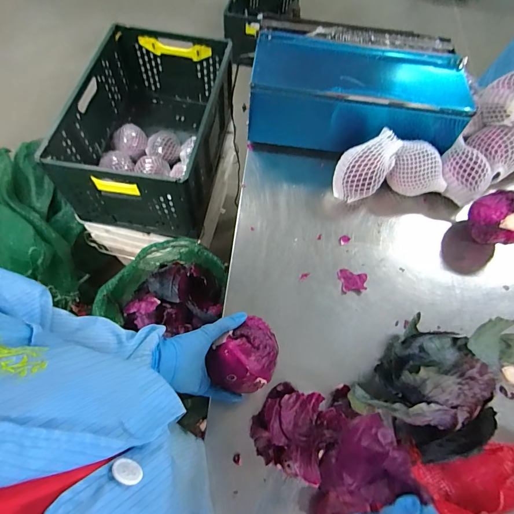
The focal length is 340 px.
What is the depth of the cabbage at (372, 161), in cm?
78.8
